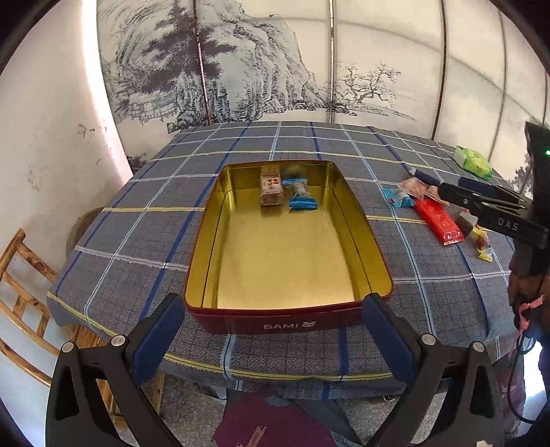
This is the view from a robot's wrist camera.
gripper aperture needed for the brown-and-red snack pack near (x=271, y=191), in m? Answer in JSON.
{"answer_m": 0.033}

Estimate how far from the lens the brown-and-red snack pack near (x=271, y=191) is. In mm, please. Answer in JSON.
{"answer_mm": 300}

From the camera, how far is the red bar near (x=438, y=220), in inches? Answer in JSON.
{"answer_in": 10.2}

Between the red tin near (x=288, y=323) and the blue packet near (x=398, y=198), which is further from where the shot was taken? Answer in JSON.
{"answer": "blue packet"}

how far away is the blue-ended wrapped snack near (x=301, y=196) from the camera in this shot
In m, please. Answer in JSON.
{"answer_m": 0.302}

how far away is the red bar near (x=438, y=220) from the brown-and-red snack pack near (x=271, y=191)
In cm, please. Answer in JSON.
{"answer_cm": 27.1}

